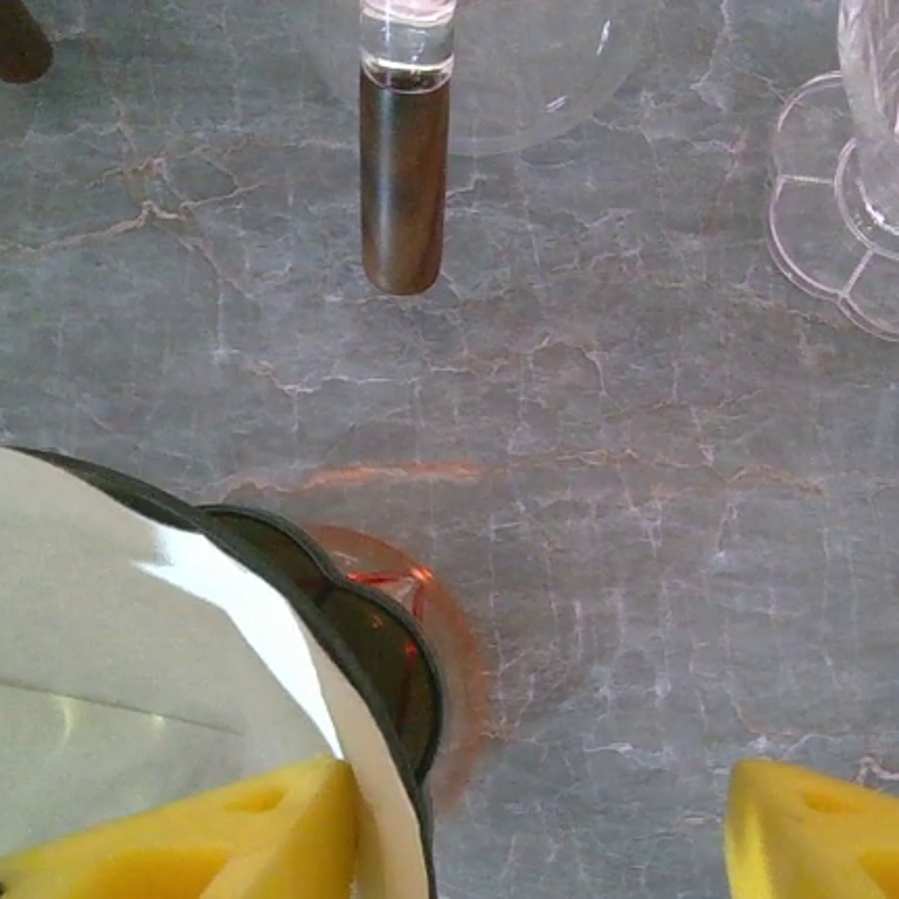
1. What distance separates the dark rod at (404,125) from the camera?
Approx. 18.5 cm.
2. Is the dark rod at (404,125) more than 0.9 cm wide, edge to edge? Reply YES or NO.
YES.
